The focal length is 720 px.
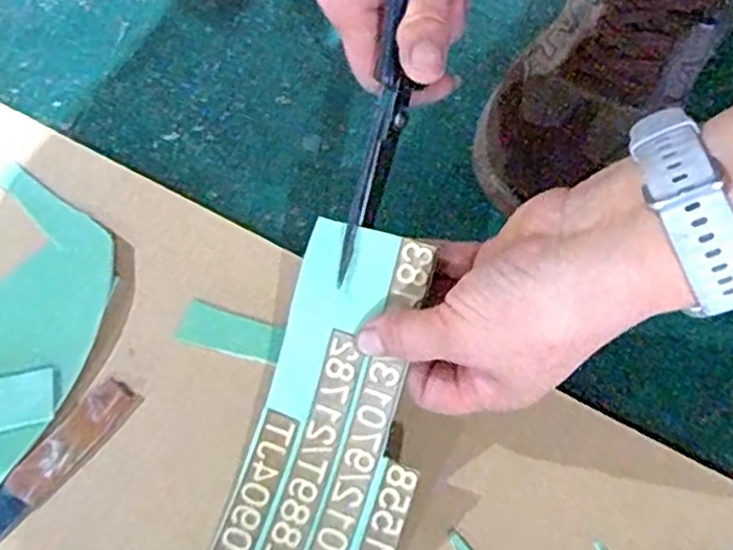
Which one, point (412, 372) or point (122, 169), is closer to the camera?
point (412, 372)

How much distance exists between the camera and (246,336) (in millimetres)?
360

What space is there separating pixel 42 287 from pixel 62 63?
0.547 feet

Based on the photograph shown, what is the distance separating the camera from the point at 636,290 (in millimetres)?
228

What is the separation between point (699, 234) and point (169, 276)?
0.859ft

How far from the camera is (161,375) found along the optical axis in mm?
354

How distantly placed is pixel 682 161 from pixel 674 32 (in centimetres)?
18.3

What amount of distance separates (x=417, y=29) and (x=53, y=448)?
0.796ft

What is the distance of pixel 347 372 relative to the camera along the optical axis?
313 mm

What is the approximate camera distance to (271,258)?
38.3cm

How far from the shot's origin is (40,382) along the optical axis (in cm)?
34.8

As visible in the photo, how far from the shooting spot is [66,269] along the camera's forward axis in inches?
14.82

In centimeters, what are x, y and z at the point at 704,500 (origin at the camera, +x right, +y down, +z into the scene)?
(15.3, 10.1, 32.5)

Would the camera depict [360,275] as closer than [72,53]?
Yes

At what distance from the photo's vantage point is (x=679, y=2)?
36.5 centimetres

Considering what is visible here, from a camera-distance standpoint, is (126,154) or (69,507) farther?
(126,154)

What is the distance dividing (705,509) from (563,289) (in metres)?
0.160

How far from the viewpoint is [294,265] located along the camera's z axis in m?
0.380

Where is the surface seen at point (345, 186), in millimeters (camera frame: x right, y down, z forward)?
(-12, -51, 409)

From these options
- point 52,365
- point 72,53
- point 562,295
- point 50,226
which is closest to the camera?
point 562,295

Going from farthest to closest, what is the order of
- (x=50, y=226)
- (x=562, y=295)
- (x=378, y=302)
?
(x=50, y=226) → (x=378, y=302) → (x=562, y=295)

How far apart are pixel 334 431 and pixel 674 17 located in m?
0.276

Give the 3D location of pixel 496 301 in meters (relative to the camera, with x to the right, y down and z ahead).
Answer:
(0.045, 0.009, 0.246)
